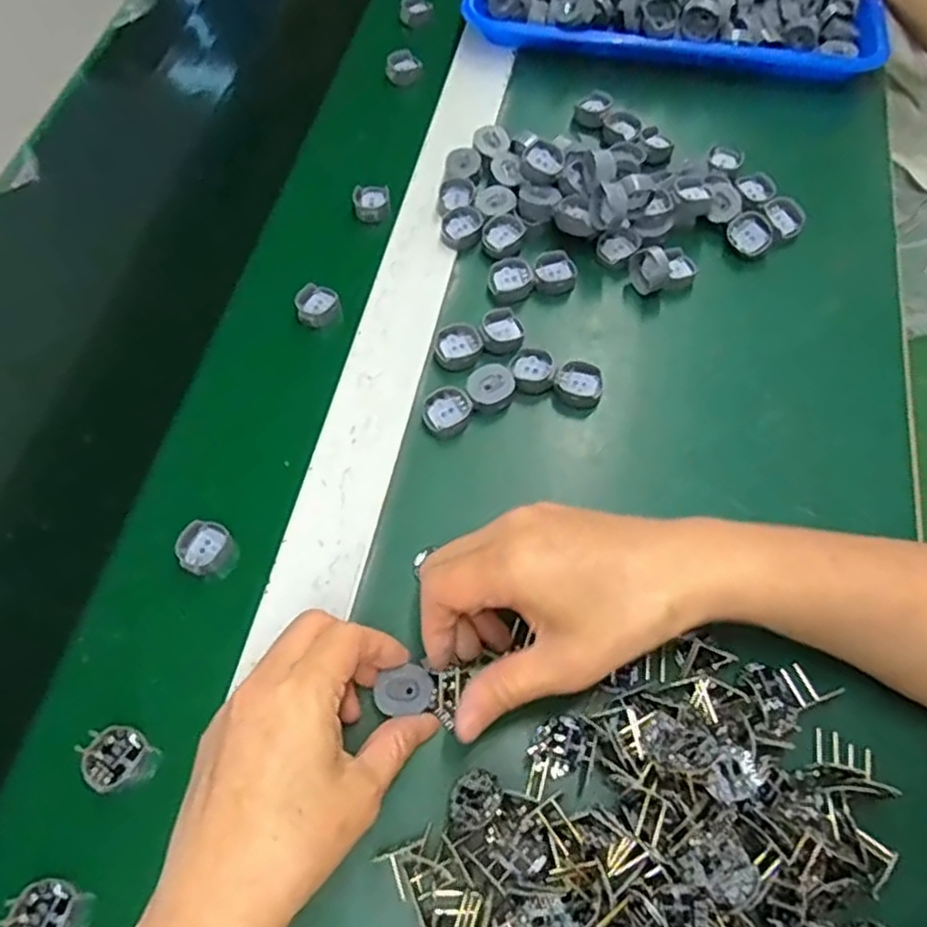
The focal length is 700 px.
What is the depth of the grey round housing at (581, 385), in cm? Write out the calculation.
Opposite edges: (553, 385), (603, 385)
Actual size ≈ 3.1 cm
Size in the image = 603 − 553 = 50 px
Depth = focal length × actual size ÷ size in the image = 700 × 3.1 ÷ 50 = 43.4 cm
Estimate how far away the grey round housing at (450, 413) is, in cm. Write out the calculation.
Opposite edges: (447, 387), (447, 438)
Actual size ≈ 3.1 cm
Size in the image = 438 − 387 = 51 px
Depth = focal length × actual size ÷ size in the image = 700 × 3.1 ÷ 51 = 42.5 cm
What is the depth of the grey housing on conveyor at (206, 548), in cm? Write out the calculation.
Opposite edges: (173, 549), (238, 549)
Actual size ≈ 3.7 cm
Size in the image = 238 − 173 = 65 px
Depth = focal length × actual size ÷ size in the image = 700 × 3.7 ÷ 65 = 39.8 cm
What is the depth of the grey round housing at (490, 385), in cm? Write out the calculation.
Opposite edges: (465, 388), (515, 388)
Actual size ≈ 3.1 cm
Size in the image = 515 − 465 = 50 px
Depth = focal length × actual size ÷ size in the image = 700 × 3.1 ÷ 50 = 43.4 cm
